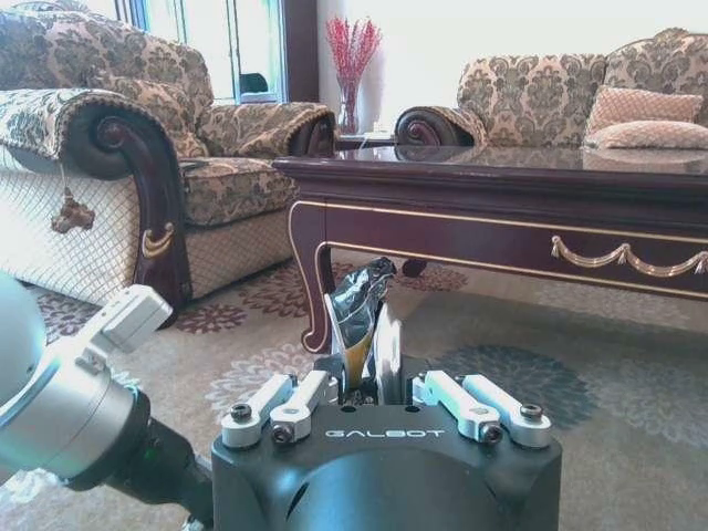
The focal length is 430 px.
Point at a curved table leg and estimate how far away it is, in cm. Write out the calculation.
Position in the image: (313, 254)
Edges: (302, 278), (332, 274)
Apparent size = √((332 - 302)² + (278 - 274)²) = 30 px
Actual size ≈ 7.7 cm
Distance = focal length × actual size / apparent size = 430 × 7.7 / 30 = 110.4 cm
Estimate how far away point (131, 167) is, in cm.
116.2
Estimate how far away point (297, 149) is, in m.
1.769
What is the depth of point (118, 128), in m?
1.093
